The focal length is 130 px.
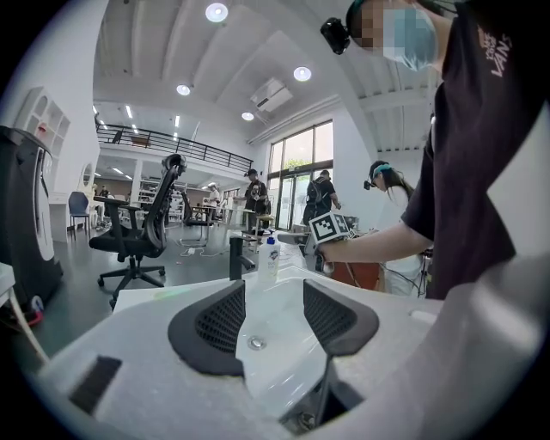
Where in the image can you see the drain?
(255,341)

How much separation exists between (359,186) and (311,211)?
1828 mm

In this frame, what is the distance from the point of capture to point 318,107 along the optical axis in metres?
3.811

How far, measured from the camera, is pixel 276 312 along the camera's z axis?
0.417 meters

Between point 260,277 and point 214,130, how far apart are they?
712.2cm

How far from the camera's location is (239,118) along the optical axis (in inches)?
224.92

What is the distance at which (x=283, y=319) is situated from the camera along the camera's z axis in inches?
15.84

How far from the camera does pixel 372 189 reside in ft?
9.630

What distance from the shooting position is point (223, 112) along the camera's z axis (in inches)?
200.20

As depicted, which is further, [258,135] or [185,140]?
[258,135]

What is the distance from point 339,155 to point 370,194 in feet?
5.131

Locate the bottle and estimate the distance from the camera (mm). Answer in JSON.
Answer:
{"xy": [269, 260], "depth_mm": 468}

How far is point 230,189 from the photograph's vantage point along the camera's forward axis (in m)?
7.559

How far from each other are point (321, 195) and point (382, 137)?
1987mm

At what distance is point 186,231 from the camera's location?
324.3 centimetres

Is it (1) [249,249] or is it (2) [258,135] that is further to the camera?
(2) [258,135]

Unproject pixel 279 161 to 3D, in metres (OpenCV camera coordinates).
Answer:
(0.192, -2.745, 5.988)

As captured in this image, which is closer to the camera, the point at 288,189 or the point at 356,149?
the point at 356,149

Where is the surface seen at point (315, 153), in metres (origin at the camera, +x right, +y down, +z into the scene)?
(1.531, -2.464, 4.555)
